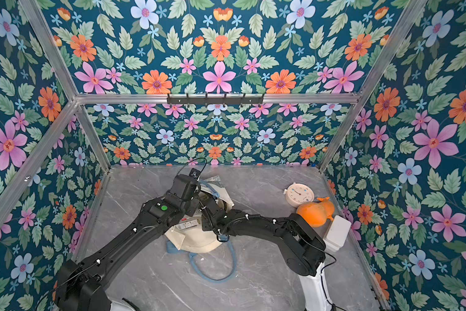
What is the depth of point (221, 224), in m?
0.731
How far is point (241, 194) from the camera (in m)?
1.117
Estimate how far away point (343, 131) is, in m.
1.071
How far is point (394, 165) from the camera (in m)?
0.811
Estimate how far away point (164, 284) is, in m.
0.853
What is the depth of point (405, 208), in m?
0.769
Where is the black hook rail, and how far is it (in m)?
(188, 101), 0.940 m
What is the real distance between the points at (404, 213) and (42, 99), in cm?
131.9
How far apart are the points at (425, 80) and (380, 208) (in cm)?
44.8
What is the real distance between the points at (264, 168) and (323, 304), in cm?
74.3
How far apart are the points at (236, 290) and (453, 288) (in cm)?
61.8
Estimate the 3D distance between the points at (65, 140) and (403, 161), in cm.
126.2
